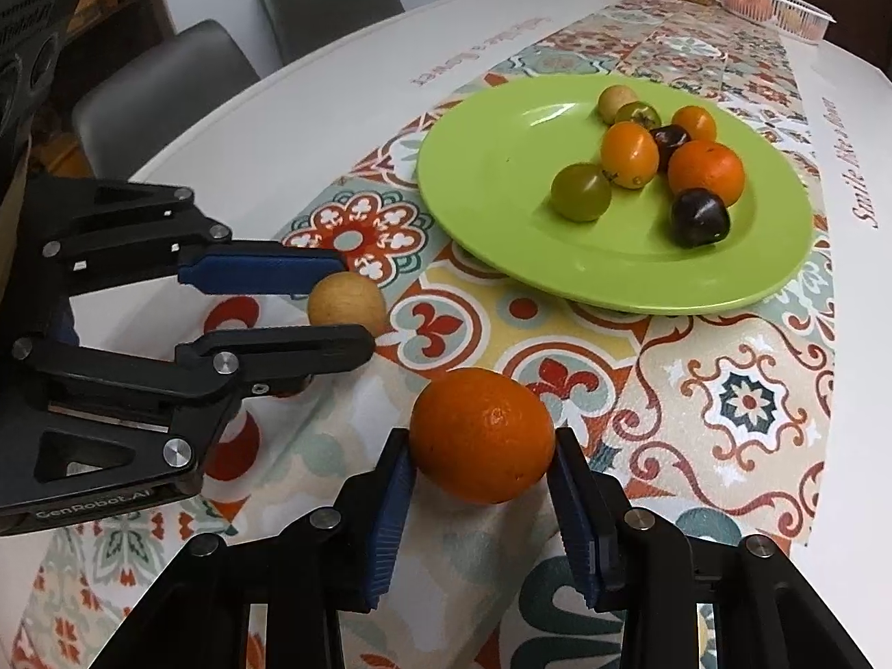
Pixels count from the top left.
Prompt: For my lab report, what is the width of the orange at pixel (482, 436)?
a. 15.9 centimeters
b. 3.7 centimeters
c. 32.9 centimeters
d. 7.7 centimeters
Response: b.

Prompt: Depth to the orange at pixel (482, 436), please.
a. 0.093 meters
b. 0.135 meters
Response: a.

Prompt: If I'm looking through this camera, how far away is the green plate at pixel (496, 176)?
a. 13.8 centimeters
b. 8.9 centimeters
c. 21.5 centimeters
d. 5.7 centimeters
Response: c.

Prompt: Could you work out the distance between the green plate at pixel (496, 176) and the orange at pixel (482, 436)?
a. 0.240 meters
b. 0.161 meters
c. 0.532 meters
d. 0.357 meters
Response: b.

